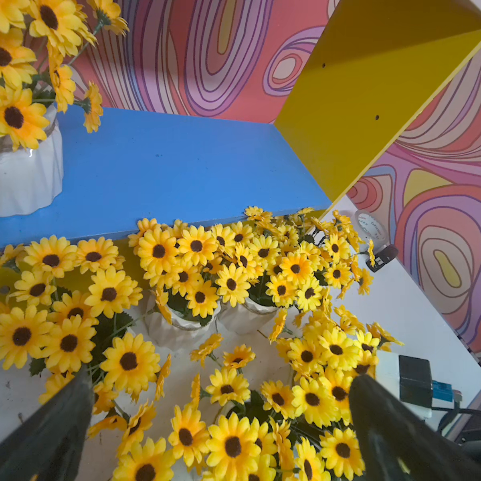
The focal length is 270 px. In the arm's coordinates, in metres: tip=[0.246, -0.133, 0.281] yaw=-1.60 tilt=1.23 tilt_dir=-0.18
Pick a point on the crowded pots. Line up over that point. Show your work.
Crowded pots: at (187, 324)
Spot straight below the gripper: (155, 435)
Offset right in the image ≈ 0.036 m
Offset up in the image ≈ 0.109 m
Image right, in the arm's axes = (cos(yaw), sin(yaw)) = (cos(-1.60), sin(-1.60)) = (-0.029, -1.000)
Image up, in the arm's axes = (-sin(yaw), cos(yaw)) = (1.000, -0.029)
Move = offset right × image right + offset up × image up = 0.036 × (-0.029, -1.000) + 0.109 × (1.000, -0.029) = (0.108, -0.039) m
Goal = tip + move = (0.246, -0.133) + (0.108, -0.039) = (0.354, -0.172) m
Distance to move = √(0.108² + (-0.039)²) = 0.115 m
Lined up already (within 0.02 m)? 0.115 ≥ 0.02, so no
